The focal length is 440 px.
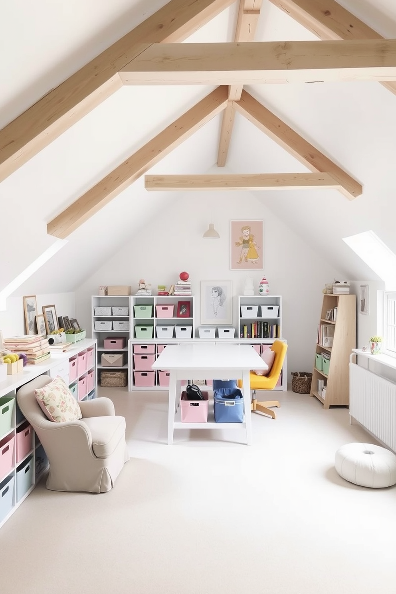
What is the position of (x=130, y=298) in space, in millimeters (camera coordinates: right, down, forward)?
(-980, 20, 6438)

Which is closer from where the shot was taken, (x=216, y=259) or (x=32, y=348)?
(x=32, y=348)

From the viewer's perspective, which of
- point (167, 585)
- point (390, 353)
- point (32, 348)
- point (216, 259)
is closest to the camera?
point (167, 585)

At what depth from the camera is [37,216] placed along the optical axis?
350 centimetres

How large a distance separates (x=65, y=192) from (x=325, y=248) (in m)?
3.72

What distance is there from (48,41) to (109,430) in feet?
8.21

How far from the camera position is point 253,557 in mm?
2398

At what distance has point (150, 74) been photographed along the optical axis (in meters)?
2.30

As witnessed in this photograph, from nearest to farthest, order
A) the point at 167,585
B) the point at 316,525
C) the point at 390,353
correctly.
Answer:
1. the point at 167,585
2. the point at 316,525
3. the point at 390,353

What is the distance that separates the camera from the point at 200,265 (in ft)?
22.2

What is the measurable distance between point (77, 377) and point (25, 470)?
161 cm

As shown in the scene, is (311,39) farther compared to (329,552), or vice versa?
(311,39)

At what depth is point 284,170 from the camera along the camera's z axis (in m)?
5.06

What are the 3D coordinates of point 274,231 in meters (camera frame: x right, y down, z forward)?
(1.16, -0.99, 6.72)

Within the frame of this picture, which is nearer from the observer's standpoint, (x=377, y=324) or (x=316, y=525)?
(x=316, y=525)

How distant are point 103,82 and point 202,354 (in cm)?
297

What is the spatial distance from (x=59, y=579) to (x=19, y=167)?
87.2 inches

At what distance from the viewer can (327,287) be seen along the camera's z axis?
6082 mm

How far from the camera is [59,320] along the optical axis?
5777 mm

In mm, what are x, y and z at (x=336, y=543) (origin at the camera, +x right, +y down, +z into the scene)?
(786, 1402, 2525)

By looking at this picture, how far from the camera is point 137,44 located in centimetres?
240

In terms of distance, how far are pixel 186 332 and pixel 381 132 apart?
13.4ft

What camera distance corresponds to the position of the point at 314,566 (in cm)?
232
